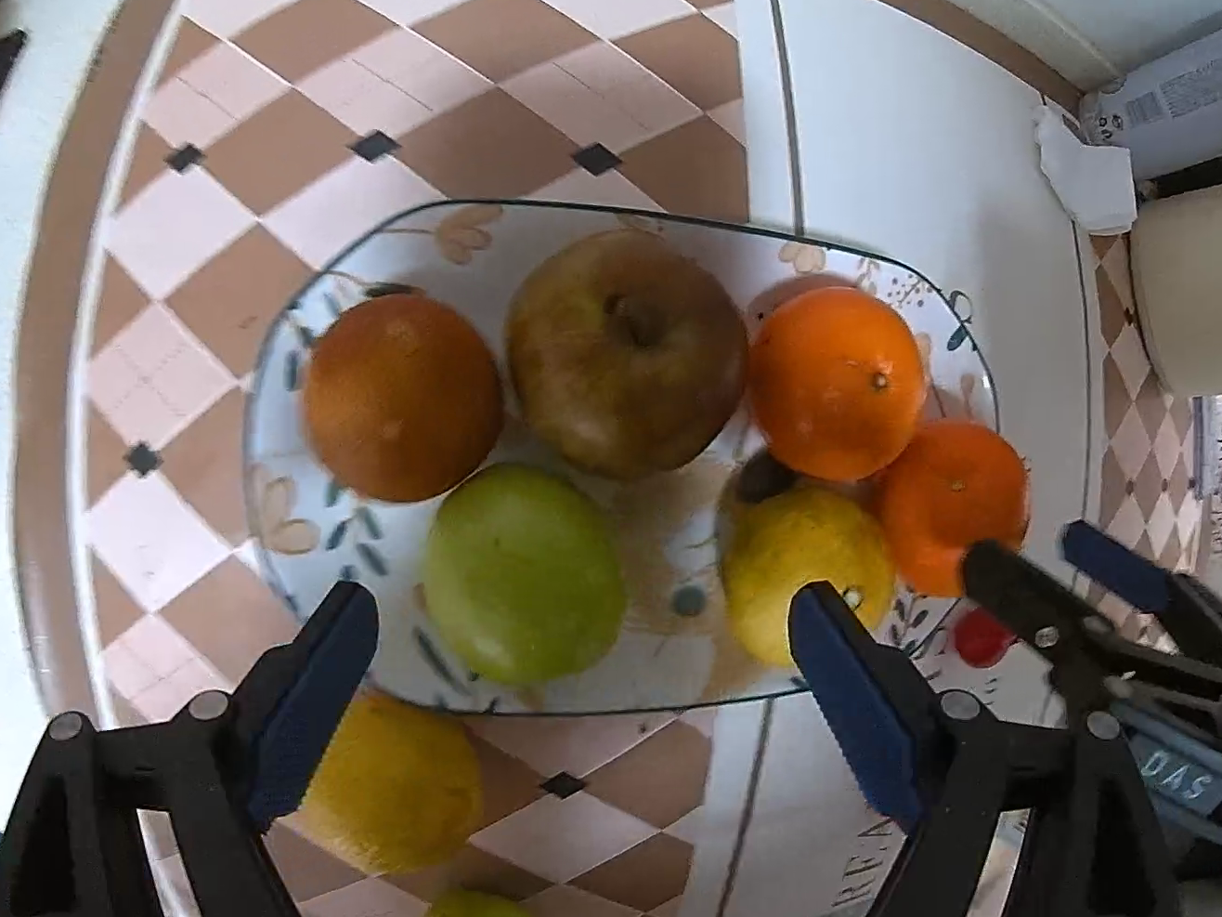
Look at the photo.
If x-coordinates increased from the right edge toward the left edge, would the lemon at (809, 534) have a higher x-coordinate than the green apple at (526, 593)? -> No
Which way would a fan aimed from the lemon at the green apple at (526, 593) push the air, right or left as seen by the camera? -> Left
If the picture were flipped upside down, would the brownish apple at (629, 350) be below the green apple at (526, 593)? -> Yes
